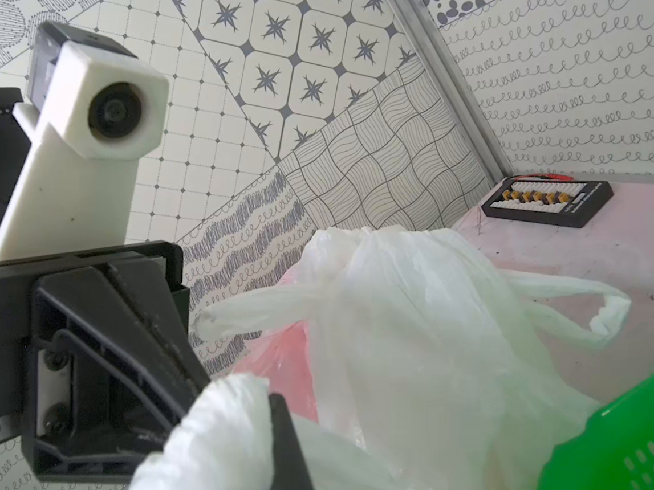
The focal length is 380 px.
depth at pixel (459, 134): 0.742 meters
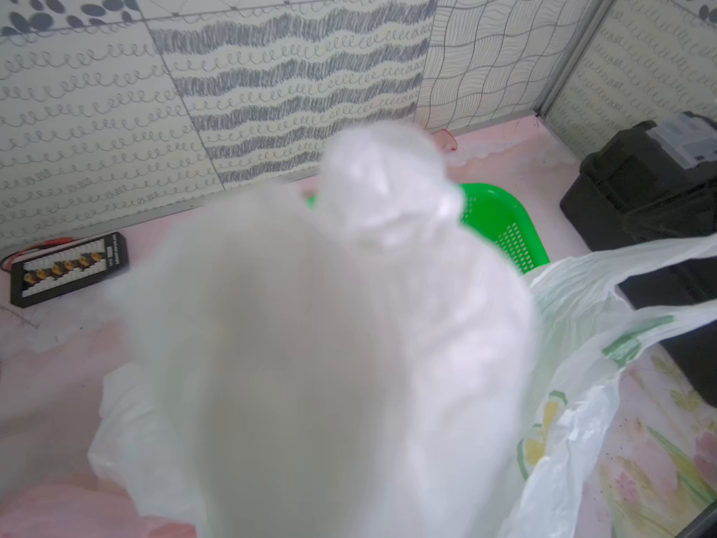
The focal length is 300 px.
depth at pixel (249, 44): 0.423 meters
